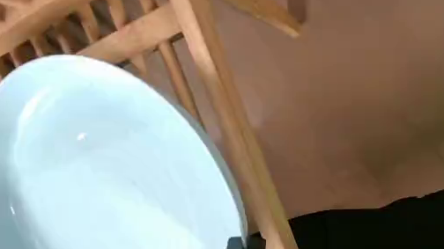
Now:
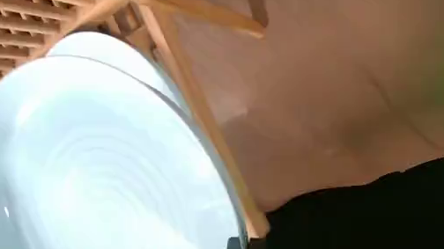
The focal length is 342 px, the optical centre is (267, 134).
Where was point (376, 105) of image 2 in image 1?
[410, 124]
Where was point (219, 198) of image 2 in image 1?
moved
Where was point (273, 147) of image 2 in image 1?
[283, 163]
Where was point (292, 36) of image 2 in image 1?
[331, 38]
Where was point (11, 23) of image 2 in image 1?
out of view
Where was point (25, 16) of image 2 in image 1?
out of view
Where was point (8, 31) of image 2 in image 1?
out of view
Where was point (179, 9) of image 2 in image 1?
out of view
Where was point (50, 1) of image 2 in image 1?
out of view
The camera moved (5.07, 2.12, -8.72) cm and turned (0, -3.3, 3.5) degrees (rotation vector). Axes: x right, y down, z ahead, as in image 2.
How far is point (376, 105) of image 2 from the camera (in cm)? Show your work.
Match in image 1: (410, 124)
Lens distortion: small
Corrected for the turn = (410, 124) rotated by (0, 3.3, -3.5) degrees = (433, 114)
Shift in x = 433 − 376 = 57 px
Pixels from centre = 433 − 267 = 166 px
Depth = (focal length × move right − pixels from centre × move ahead) ÷ shift = (342 × 5.07 − 166 × (-8.72)) ÷ 57 = (1733.94 − (-1447.52)) ÷ 57 = 3181.46 ÷ 57 = 55.8 cm
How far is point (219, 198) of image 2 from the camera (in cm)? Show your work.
Match in image 1: it moved, so can't triangulate
Depth ≈ 15.0 cm
